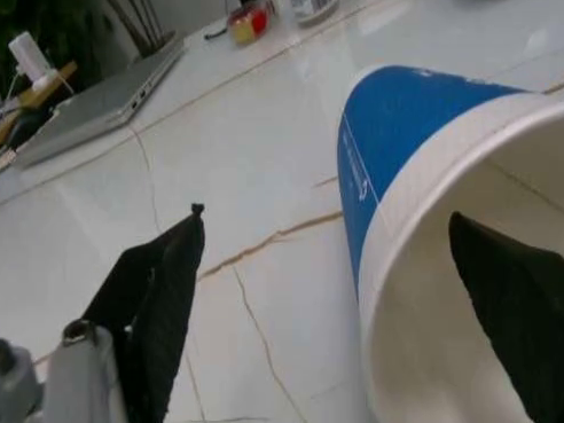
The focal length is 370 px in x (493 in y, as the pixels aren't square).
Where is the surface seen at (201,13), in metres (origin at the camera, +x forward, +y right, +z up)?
(2.485, -0.529, 0.976)

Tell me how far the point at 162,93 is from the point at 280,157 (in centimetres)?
35.0

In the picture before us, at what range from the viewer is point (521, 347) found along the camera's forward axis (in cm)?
9.4

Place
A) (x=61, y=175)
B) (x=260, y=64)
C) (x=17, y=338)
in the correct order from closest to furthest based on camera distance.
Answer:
(x=17, y=338) → (x=260, y=64) → (x=61, y=175)

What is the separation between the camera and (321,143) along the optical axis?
0.939ft

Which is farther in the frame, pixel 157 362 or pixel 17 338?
pixel 17 338

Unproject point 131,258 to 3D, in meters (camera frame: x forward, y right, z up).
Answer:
(0.105, -0.042, -0.010)

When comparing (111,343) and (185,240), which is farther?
(185,240)

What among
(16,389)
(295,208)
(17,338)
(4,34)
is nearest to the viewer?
(16,389)

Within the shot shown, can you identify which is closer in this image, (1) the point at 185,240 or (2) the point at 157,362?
(2) the point at 157,362

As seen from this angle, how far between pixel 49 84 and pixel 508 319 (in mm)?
1887

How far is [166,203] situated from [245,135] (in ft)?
0.285

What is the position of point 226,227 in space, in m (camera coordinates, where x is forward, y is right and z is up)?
(0.276, -0.041, -0.009)

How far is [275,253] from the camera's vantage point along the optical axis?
0.233 metres

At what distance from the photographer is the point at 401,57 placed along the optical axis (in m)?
0.311

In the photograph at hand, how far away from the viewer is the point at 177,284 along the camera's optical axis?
0.108 meters

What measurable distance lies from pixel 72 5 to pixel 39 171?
2.320 m

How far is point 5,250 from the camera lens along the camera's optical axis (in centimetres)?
47.3

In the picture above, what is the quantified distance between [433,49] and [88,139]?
1.751 feet

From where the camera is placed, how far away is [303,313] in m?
0.194

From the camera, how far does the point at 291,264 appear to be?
22.0 centimetres

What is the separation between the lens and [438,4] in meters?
0.339

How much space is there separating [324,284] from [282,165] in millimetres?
112
